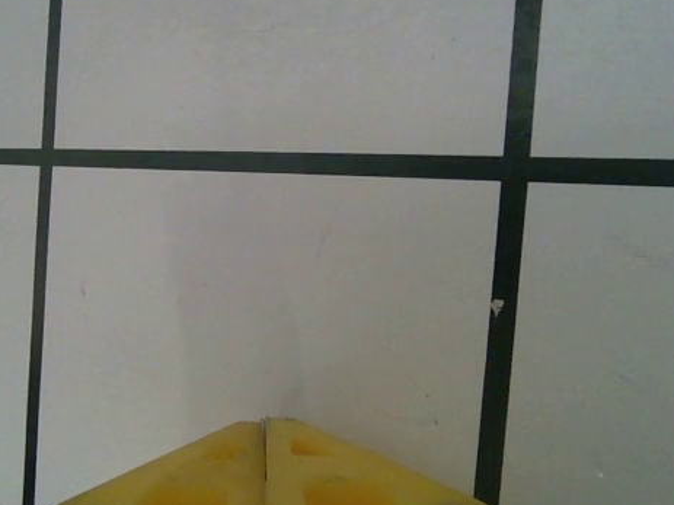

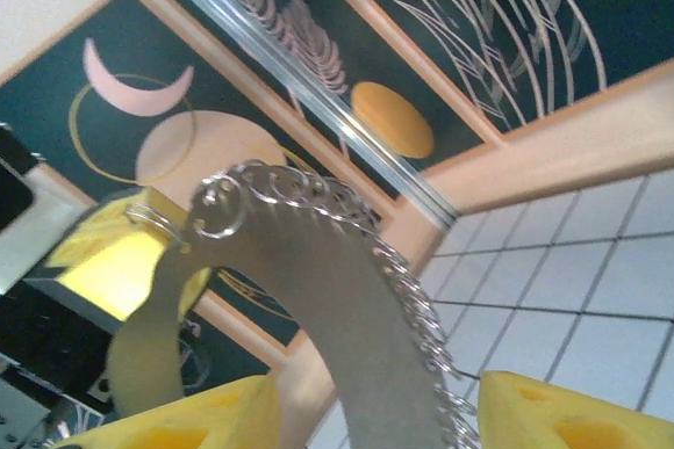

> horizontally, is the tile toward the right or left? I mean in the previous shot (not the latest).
left
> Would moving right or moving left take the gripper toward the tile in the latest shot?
right
